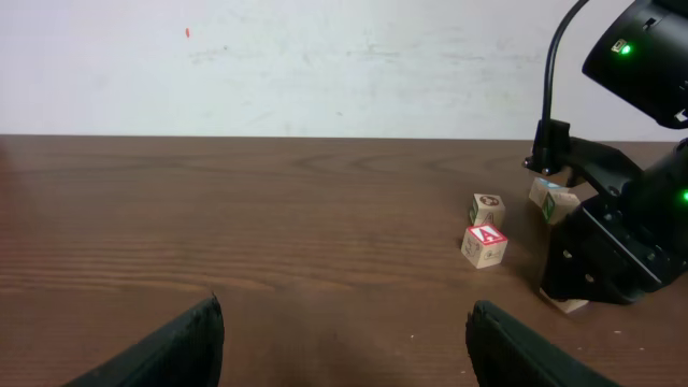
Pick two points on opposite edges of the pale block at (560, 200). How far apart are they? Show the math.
Actual span ~ 3.7 cm
Endpoints: (544, 215), (570, 193)
Span in pixels = sqrt((570 - 544)**2 + (215 - 193)**2) = 34 px
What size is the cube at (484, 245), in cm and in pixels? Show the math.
Actual span ~ 4.6 cm
Endpoints: (467, 229), (500, 261)
Span in pixels = sqrt((500 - 467)**2 + (261 - 229)**2) = 46 px
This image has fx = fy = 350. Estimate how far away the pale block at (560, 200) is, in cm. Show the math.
Depth = focal length * actual span / span in pixels = 350 * 3.7 / 34 = 38.1 cm
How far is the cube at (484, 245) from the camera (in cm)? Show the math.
Depth = focal length * actual span / span in pixels = 350 * 4.6 / 46 = 35.0 cm
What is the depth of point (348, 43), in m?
0.52
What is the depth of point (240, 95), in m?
0.55
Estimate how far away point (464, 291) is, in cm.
31.7
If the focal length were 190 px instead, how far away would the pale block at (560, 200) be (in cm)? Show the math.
Depth = focal length * actual span / span in pixels = 190 * 3.7 / 34 = 20.7 cm
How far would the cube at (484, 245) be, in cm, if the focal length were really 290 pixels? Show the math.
Depth = focal length * actual span / span in pixels = 290 * 4.6 / 46 = 29.0 cm
